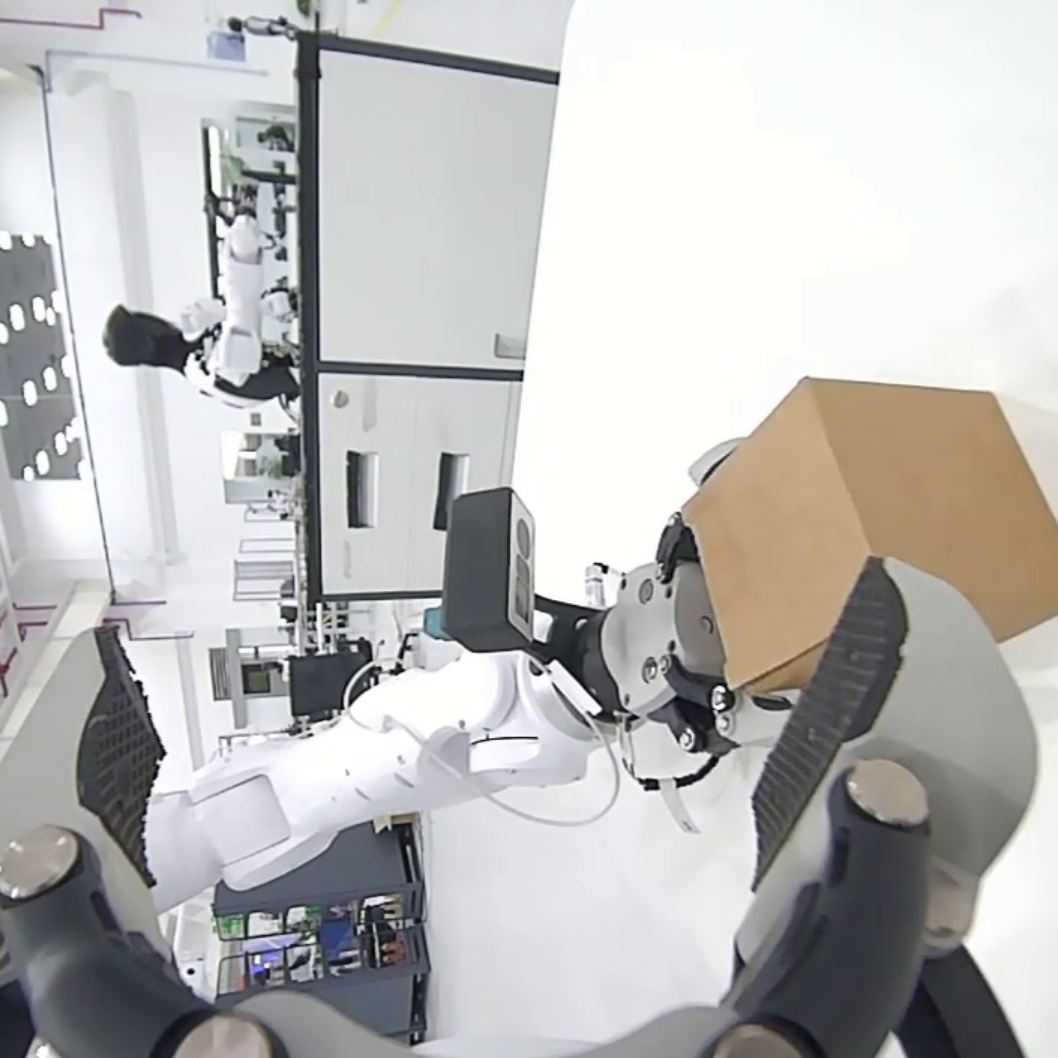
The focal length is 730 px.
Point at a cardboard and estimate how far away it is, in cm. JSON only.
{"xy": [847, 473], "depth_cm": 21.3}
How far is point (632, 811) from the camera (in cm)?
54.4
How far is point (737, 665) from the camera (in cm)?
25.9
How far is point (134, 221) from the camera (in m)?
5.758
